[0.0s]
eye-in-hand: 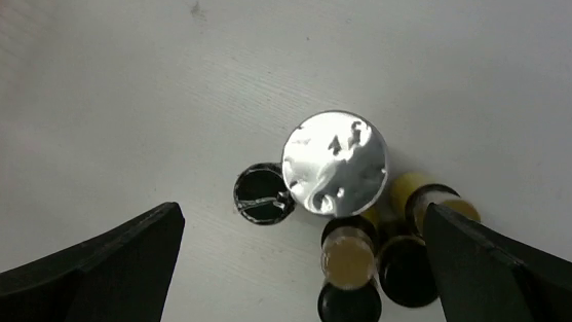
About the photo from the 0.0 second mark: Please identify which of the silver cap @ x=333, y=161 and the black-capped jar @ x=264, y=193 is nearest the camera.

silver cap

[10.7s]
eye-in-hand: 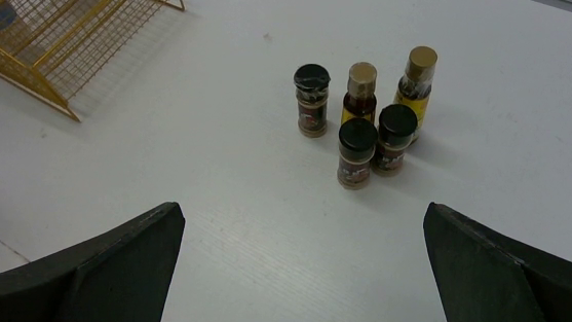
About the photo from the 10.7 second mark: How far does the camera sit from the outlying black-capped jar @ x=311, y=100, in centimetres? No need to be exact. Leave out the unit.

47

